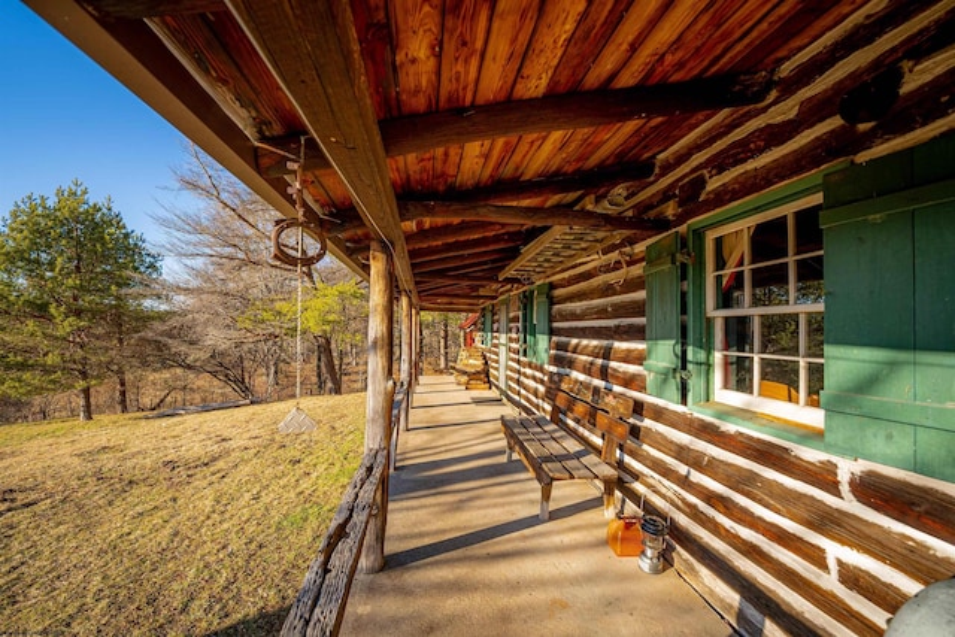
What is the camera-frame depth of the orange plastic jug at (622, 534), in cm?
292.0
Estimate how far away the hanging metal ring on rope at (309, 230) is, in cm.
198.1
